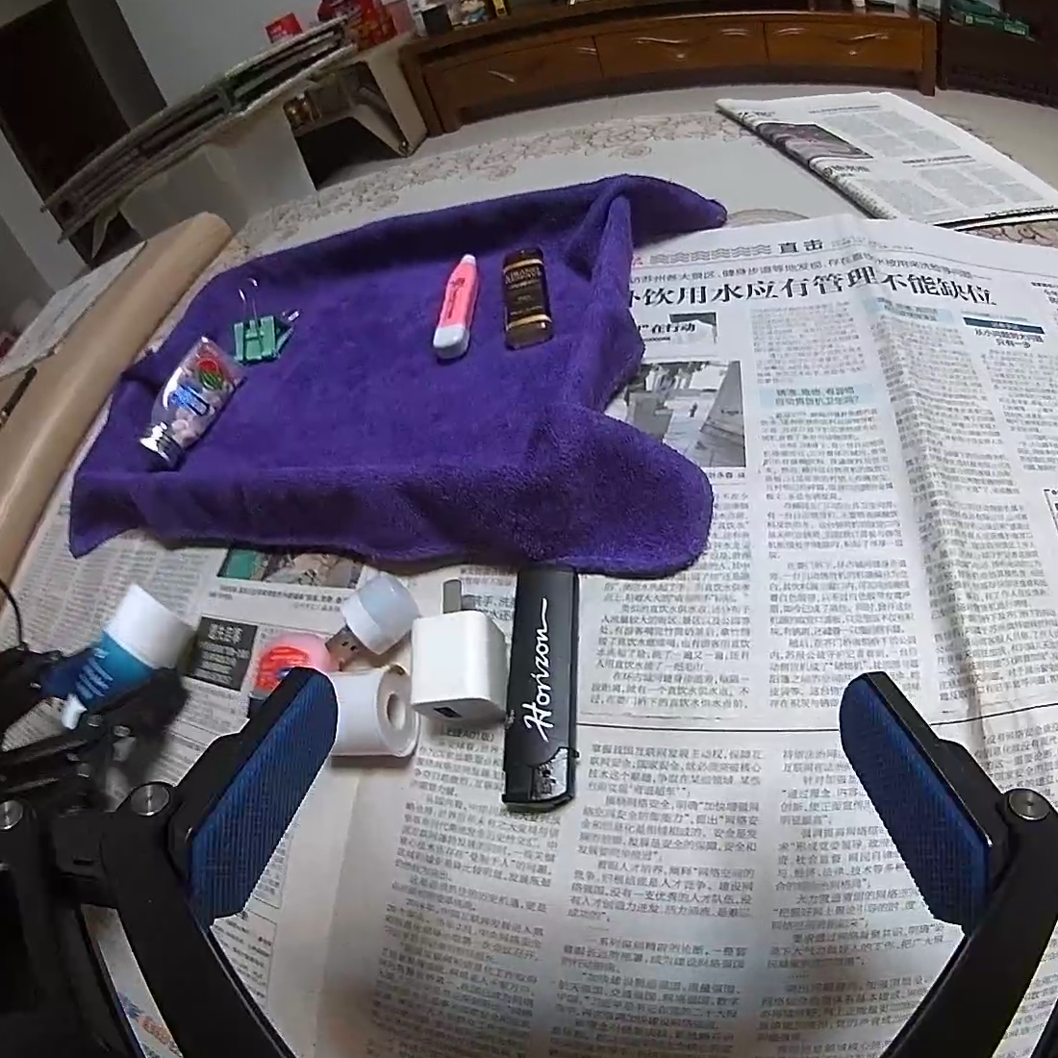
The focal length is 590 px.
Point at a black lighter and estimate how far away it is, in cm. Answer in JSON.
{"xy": [541, 686], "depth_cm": 17.0}
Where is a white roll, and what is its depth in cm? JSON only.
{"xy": [376, 715], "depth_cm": 15.8}
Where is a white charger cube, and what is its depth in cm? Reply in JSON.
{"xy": [458, 671], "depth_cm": 16.3}
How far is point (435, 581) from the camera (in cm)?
21.3
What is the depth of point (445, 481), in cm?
19.1
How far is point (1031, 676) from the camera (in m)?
0.141
